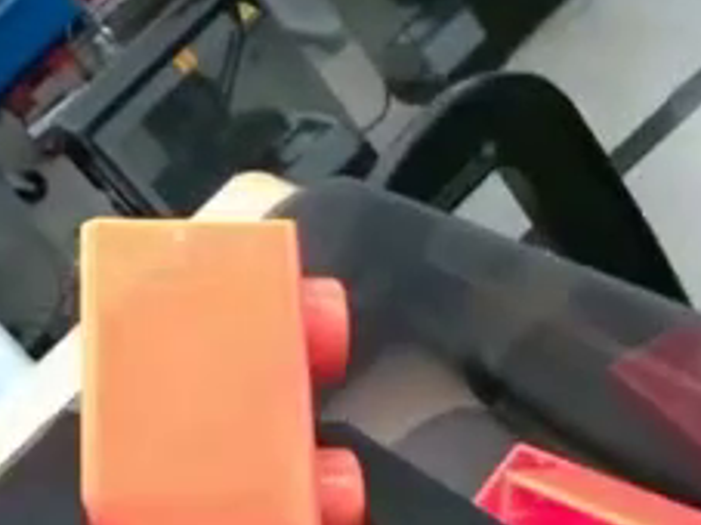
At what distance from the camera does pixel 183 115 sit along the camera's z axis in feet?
6.560

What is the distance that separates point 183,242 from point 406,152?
244mm

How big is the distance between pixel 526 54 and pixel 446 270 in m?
2.064

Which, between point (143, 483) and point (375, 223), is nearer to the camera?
point (143, 483)

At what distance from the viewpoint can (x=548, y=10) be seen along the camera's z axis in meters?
2.312

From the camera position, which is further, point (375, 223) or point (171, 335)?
point (375, 223)

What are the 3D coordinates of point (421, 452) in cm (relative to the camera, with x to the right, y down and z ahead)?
(1.9, 5.7, 30.9)

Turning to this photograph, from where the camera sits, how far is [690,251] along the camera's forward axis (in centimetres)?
157.3

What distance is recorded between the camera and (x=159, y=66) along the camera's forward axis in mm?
1950

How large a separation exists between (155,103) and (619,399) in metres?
1.830

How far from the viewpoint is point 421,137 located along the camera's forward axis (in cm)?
33.1

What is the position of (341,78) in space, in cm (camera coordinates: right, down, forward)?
(-3.6, -44.1, 245.2)

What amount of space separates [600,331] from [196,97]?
186.9 cm

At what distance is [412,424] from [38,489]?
0.805 feet

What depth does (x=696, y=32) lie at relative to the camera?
1965 mm

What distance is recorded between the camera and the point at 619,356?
0.679 ft

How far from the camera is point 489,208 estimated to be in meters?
0.359

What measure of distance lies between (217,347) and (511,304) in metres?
0.151

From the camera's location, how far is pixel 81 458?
0.081 metres

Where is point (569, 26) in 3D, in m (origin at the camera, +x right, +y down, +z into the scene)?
(0.435, -0.491, 2.225)
